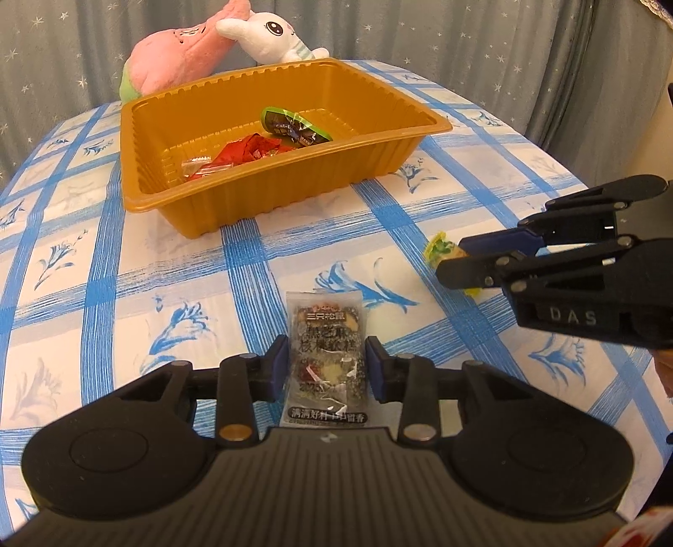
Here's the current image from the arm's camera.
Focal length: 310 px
Q: whats closer to the camera the orange tray located at (236, 206) or the pink plush located at (176, 55)
A: the orange tray
B: the pink plush
A: A
Q: distance camera the spot at (475, 27)
A: 63 inches
B: 29 inches
A: B
Q: Estimate depth: the spot at (297, 157).
A: 24 inches
B: 13 inches
C: 8 inches
D: 4 inches
A: C
Q: Compute the depth of the spot at (155, 77) in camera coordinates.
A: 12 inches
B: 19 inches
A: A
Q: Can you tell if the green packet located at (294, 126) is more than 7 inches away from the camera?
A: Yes
B: No
A: A
